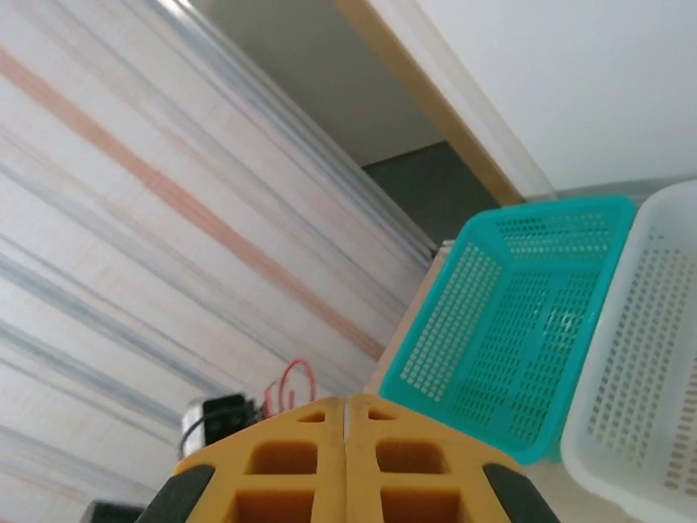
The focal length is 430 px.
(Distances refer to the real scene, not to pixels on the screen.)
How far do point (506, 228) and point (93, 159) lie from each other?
649mm

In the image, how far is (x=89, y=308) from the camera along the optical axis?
641 mm

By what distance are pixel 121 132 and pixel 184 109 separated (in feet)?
0.35

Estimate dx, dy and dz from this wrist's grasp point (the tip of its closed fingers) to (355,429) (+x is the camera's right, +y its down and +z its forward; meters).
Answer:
(0.001, -0.004, -0.019)

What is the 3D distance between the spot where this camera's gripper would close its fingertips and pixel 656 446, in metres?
0.47

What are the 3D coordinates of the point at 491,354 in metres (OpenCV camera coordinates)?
(0.219, 0.144, 0.644)

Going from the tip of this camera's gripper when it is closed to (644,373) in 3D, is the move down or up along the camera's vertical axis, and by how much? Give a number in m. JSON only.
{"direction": "down", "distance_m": 0.084}

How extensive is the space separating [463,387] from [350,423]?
0.61m

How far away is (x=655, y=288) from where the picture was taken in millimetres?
466

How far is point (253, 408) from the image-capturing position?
35.6cm

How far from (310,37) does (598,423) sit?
9.411 feet

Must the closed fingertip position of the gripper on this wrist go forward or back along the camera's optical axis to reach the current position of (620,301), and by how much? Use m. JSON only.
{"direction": "forward", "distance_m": 0.351}

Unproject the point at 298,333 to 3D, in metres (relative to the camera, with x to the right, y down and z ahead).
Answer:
(-0.090, 0.143, 0.821)

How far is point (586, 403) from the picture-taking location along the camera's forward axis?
404 mm

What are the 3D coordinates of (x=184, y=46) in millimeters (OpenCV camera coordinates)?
(-268, -353, 708)

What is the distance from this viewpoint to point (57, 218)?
620 mm

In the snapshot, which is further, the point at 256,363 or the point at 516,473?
the point at 256,363

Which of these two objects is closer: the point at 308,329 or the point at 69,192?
the point at 69,192

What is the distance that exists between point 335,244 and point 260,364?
0.27m

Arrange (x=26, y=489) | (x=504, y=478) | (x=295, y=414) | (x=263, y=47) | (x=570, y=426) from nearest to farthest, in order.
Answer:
(x=504, y=478) < (x=295, y=414) < (x=570, y=426) < (x=26, y=489) < (x=263, y=47)

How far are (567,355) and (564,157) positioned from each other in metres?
0.30

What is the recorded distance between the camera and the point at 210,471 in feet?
0.20

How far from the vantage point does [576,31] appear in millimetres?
478

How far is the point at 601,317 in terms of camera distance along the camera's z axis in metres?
0.44

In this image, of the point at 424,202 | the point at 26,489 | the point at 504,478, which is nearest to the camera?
the point at 504,478

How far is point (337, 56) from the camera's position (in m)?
2.79

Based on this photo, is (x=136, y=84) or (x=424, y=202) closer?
(x=136, y=84)
